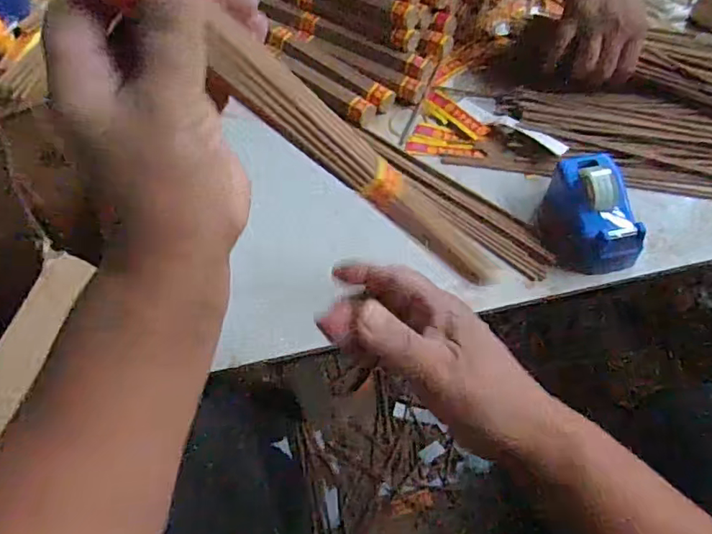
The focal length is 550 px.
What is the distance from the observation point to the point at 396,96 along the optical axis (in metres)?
0.600

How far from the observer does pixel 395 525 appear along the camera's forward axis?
0.800 metres

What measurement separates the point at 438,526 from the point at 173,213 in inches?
28.42

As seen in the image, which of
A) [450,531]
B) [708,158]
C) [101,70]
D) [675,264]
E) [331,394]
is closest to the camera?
[101,70]

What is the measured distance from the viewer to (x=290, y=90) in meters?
0.247

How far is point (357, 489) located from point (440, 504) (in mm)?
121

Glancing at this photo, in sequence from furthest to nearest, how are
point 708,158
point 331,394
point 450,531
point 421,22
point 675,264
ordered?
1. point 331,394
2. point 450,531
3. point 421,22
4. point 708,158
5. point 675,264

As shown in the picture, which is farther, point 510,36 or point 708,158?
point 510,36

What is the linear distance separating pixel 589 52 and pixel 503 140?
4.98 inches

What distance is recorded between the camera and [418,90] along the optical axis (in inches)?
23.42

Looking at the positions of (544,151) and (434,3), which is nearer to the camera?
(544,151)

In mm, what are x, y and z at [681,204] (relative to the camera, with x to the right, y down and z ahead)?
(310, -60, 500)

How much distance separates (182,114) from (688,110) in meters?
0.548

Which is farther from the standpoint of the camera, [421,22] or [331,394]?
[331,394]

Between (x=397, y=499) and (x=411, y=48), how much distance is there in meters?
0.615

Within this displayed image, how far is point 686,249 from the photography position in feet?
1.569

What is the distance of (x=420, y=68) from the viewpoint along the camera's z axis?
590mm

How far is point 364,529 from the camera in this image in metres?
0.802

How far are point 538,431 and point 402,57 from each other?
0.450 meters

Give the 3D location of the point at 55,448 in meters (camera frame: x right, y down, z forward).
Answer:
(-0.112, 0.067, 0.220)

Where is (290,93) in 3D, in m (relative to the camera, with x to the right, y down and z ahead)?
(-0.029, -0.080, 0.247)

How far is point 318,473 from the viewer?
0.828 meters

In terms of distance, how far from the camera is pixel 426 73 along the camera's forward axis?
0.600 meters
